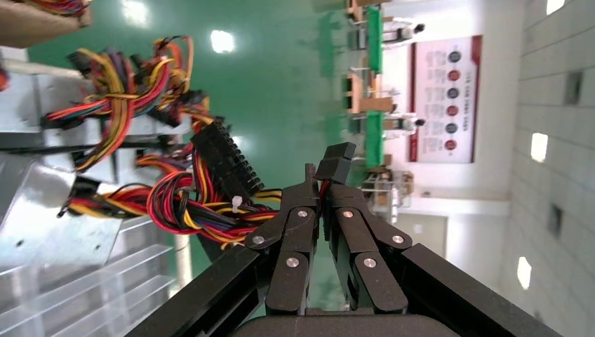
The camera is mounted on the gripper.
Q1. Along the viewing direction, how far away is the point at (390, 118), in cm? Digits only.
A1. 616.1

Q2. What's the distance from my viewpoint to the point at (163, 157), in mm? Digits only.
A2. 473

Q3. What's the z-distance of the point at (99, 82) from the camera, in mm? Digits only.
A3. 381

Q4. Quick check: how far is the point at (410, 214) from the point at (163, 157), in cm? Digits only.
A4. 667.9

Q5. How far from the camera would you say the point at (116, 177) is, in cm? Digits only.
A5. 42.4

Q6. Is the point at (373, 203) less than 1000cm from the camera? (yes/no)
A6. yes

